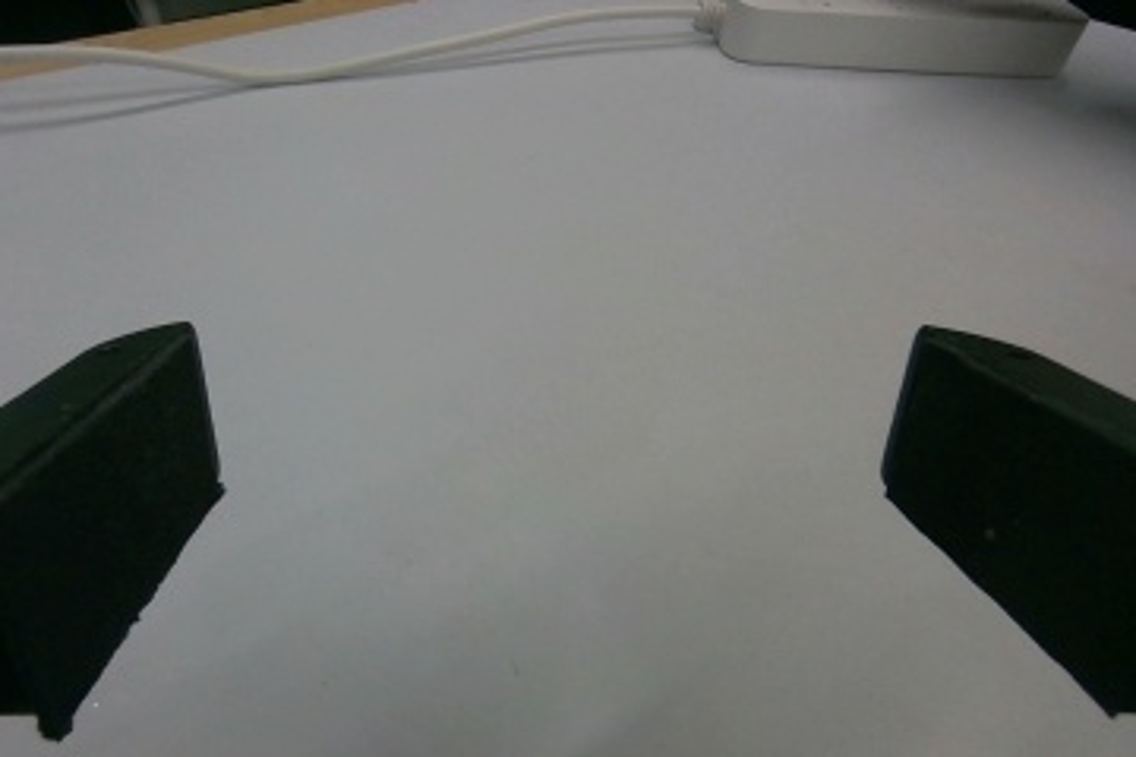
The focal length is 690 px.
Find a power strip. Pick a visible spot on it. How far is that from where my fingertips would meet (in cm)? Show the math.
Where the fingertips would meet: pixel (563, 391), depth ≈ 11.2 cm
Power strip: pixel (995, 39), depth ≈ 39.6 cm
Ahead = object depth − fingertip depth = 39.6 − 11.2 = 28.4 cm
Right of the fingertips ≈ 27.8 cm
Down from the fingertips ≈ -20.0 cm
Distance = √(ahead² + right² + down²) = √(28.4² + 27.8² + (-20.0)²) = 44.5 cm
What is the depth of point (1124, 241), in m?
0.293
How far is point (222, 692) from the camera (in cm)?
15.4
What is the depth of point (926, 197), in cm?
31.4
